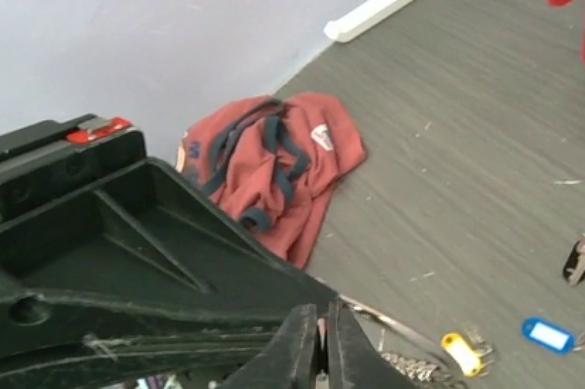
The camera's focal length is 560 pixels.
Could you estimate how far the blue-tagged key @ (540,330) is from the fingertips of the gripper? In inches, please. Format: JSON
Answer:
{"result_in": 16.4}
